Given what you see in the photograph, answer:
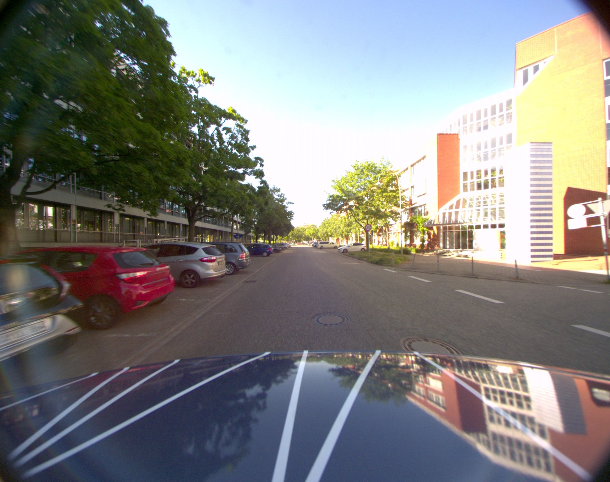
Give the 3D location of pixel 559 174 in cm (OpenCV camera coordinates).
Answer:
(2091, -564, 1770)

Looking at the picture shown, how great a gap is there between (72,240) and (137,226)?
8.58 meters

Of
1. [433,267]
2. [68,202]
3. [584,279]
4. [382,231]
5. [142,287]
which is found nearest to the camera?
[142,287]

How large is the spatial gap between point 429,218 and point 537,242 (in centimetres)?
1314

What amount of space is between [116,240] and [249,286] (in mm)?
21720

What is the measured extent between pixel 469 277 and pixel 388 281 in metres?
4.70

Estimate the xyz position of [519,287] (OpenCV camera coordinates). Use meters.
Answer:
(8.33, 1.70, 8.38)

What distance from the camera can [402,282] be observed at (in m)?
9.05

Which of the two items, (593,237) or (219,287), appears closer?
(219,287)

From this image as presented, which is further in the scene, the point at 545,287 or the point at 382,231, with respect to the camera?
the point at 382,231

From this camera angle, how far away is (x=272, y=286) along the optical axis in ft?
27.3

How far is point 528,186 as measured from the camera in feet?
49.6

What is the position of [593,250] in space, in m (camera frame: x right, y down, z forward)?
(22.21, 0.55, 16.54)

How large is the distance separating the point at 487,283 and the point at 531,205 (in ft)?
35.4

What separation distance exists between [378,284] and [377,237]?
42.7 m

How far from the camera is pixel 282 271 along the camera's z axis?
12.9 meters

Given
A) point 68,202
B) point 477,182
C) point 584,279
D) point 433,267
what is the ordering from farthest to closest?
point 477,182
point 68,202
point 433,267
point 584,279

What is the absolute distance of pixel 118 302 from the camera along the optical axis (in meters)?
3.85

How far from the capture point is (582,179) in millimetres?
16876

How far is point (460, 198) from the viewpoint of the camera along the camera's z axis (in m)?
26.9

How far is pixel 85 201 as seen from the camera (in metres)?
17.4

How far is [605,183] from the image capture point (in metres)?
16.2

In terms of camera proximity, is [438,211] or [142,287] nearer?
[142,287]
